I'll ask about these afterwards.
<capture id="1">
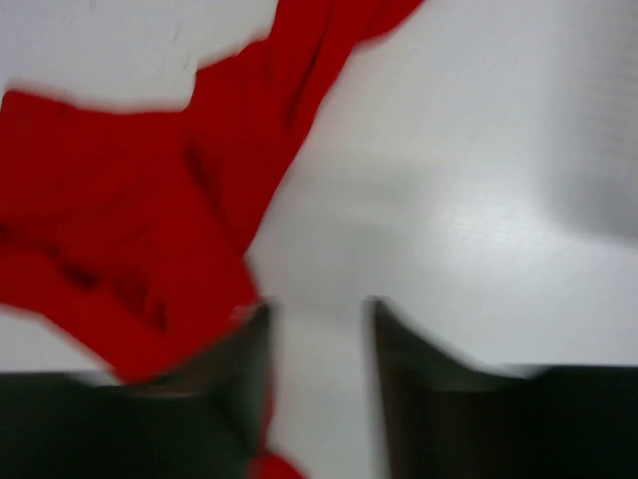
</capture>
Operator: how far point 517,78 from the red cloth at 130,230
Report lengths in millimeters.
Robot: ~353mm
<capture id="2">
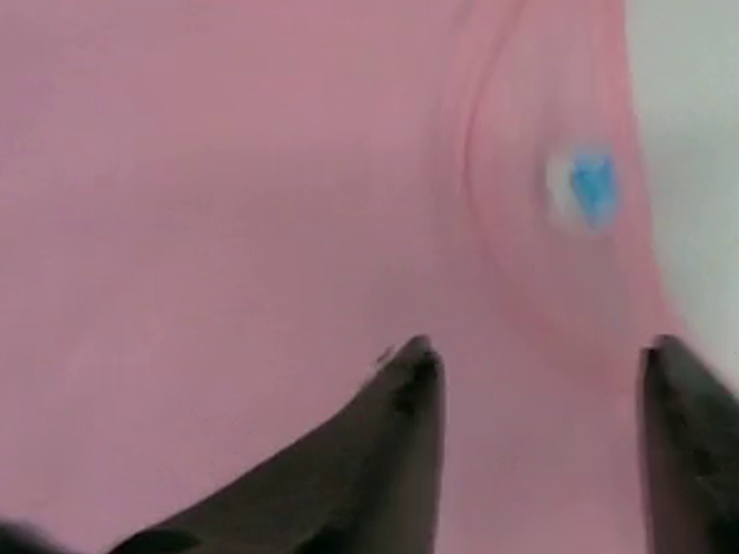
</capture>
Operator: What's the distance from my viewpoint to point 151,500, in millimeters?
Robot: ~381mm
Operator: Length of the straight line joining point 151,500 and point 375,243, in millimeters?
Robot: ~125mm
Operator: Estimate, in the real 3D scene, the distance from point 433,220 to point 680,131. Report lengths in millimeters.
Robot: ~91mm
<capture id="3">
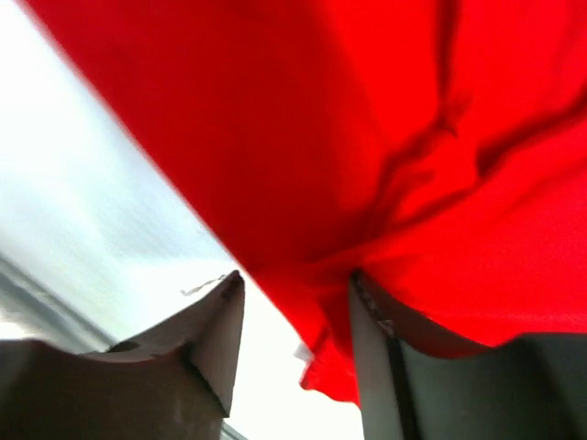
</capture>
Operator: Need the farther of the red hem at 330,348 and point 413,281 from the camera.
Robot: the red hem at 330,348
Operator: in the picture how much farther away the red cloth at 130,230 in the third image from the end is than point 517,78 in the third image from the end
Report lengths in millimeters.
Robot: ~70mm
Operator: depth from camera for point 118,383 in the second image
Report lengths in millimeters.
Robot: ~385mm
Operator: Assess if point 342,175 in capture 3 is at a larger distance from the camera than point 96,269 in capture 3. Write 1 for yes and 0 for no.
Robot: 0
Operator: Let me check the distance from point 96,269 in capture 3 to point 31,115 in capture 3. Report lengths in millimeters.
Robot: ~68mm
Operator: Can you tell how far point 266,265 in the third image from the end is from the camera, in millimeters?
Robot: ~344mm
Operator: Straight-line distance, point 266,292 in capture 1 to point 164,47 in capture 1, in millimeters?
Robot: ~234mm
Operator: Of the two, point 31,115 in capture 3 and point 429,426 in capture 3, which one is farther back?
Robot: point 31,115 in capture 3
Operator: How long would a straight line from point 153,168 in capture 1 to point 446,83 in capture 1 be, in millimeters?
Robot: ~262mm
